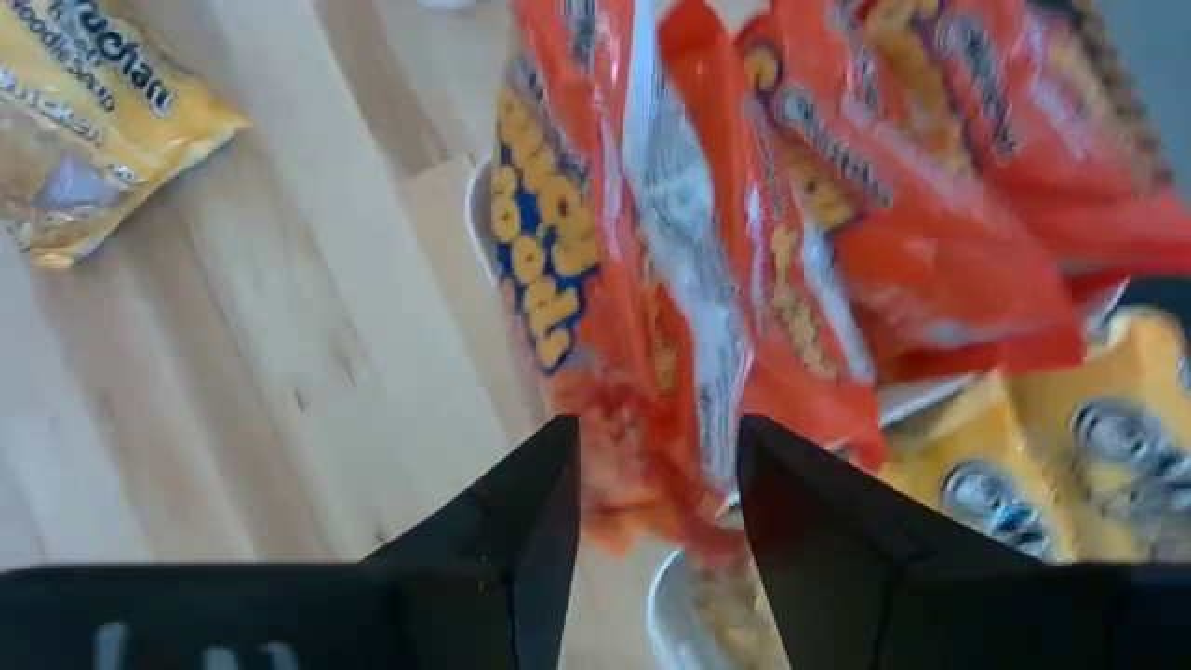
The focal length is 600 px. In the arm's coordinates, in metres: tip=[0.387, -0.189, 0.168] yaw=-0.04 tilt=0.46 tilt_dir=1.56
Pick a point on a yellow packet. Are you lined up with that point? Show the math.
Yellow packet: at (961, 466)
Going straight down, the gripper lands at: (649, 430)
Error right in the image ~ 0.101 m
Error up in the image ~ -0.014 m
Image right, in the arm's axes = (cos(yaw), sin(yaw)) = (cos(-0.04), sin(-0.04)) = (0.999, -0.040)
Image up, in the arm's axes = (-sin(yaw), cos(yaw)) = (0.040, 0.999)
Move = error right * image right + error up * image up = 0.101 * (0.999, -0.040) + (-0.014) * (0.040, 0.999) = (0.100, -0.018) m
Goal = tip + move = (0.387, -0.189) + (0.100, -0.018) = (0.487, -0.207) m
Distance to move = sqrt(0.100**2 + (-0.018)**2) = 0.102 m
Lined up (within 0.02 m)? 0.102 >= 0.02, so no
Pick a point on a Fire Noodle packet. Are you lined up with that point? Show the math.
Fire Noodle packet: at (114, 120)
Going straight down, the gripper lands at: (649, 430)
Error right in the image ~ -0.221 m
Error up in the image ~ 0.124 m
Image right, in the arm's axes = (cos(yaw), sin(yaw)) = (cos(-0.04), sin(-0.04)) = (0.999, -0.040)
Image up, in the arm's axes = (-sin(yaw), cos(yaw)) = (0.040, 0.999)
Move = error right * image right + error up * image up = -0.221 * (0.999, -0.040) + 0.124 * (0.040, 0.999) = (-0.216, 0.133) m
Goal = tip + move = (0.387, -0.189) + (-0.216, 0.133) = (0.171, -0.056) m
Distance to move = sqrt((-0.216)**2 + 0.133**2) = 0.254 m
Lined up (within 0.02 m)? 0.254 >= 0.02, so no
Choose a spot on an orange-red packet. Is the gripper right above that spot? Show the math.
Orange-red packet: at (1048, 138)
Going straight down, the gripper lands at: (649, 430)
Error right in the image ~ 0.122 m
Error up in the image ~ 0.085 m
Image right, in the arm's axes = (cos(yaw), sin(yaw)) = (cos(-0.04), sin(-0.04)) = (0.999, -0.040)
Image up, in the arm's axes = (-sin(yaw), cos(yaw)) = (0.040, 0.999)
Move = error right * image right + error up * image up = 0.122 * (0.999, -0.040) + 0.085 * (0.040, 0.999) = (0.125, 0.080) m
Goal = tip + move = (0.387, -0.189) + (0.125, 0.080) = (0.512, -0.109) m
Distance to move = sqrt(0.125**2 + 0.080**2) = 0.148 m
Lined up (within 0.02 m)? 0.148 >= 0.02, so no
